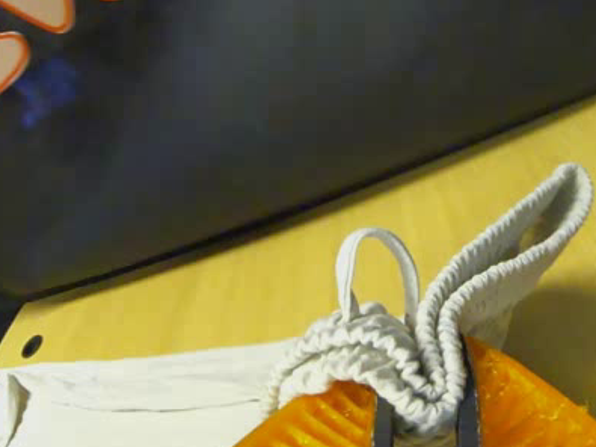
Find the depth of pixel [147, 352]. It's about 520 mm away.
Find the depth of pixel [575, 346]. It's about 274 mm away.
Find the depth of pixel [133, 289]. It's about 648 mm away.
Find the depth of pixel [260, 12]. It's about 434 mm away.
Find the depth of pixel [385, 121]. It's about 511 mm away.
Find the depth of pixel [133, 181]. It's about 566 mm away.
